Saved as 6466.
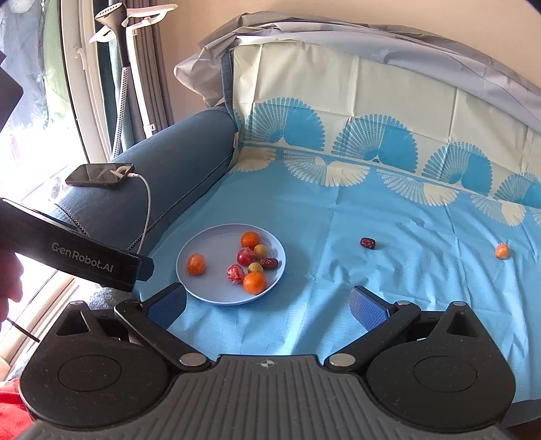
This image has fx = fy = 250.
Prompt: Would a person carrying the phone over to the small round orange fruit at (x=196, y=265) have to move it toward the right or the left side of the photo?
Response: right

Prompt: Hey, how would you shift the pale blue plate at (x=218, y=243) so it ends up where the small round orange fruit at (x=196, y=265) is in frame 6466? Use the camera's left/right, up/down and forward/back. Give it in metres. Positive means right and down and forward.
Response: -0.028, 0.034, -0.071

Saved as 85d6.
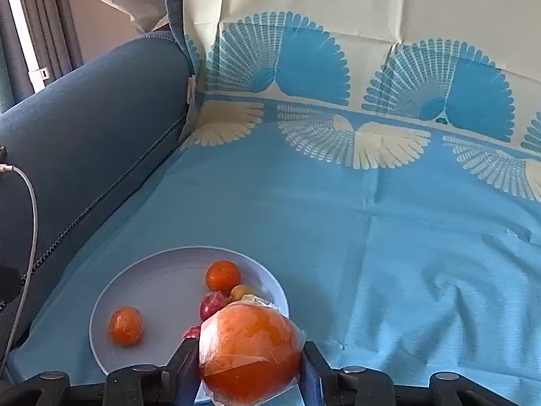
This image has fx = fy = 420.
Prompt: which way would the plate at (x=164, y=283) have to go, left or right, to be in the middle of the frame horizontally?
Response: right

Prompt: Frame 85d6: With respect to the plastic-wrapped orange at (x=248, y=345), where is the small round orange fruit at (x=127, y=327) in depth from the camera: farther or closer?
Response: farther

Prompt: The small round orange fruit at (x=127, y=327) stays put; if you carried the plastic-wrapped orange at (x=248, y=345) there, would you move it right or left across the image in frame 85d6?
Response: left

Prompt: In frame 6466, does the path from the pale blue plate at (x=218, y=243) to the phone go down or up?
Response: up

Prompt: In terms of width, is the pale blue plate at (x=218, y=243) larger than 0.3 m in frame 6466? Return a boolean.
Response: False

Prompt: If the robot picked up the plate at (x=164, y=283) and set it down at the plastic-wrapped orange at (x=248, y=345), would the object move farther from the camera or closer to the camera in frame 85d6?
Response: closer

